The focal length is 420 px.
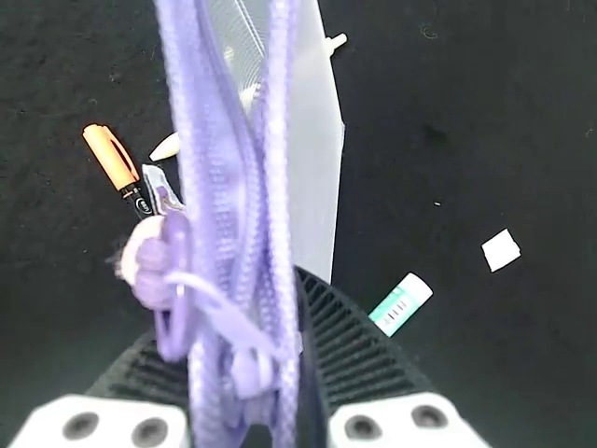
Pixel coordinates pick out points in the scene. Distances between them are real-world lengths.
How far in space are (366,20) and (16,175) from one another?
0.243 meters

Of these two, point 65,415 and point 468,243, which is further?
point 468,243

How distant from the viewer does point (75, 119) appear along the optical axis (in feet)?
0.861

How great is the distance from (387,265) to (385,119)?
99mm

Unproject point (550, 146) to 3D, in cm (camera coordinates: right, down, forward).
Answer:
(18.2, -5.2, 29.8)

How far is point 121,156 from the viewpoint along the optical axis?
0.267 meters

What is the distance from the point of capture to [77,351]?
269 mm

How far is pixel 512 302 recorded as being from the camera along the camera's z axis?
301mm

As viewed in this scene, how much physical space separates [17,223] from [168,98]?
0.397 ft

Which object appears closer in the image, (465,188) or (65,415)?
(65,415)

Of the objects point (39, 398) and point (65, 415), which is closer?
point (65, 415)

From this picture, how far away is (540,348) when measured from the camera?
30.5 cm

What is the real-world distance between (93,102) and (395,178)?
0.658ft

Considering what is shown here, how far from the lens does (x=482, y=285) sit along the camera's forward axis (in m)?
0.298

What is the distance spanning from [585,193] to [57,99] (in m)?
0.361

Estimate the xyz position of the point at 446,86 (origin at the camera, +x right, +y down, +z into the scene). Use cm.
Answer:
(10.4, -9.1, 28.8)

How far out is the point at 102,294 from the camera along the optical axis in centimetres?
26.9

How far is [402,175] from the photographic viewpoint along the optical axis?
288mm

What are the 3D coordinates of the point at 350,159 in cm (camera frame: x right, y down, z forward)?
(3.9, -4.1, 28.3)

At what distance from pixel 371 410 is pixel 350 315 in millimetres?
32

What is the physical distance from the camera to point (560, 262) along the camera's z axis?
30.3cm
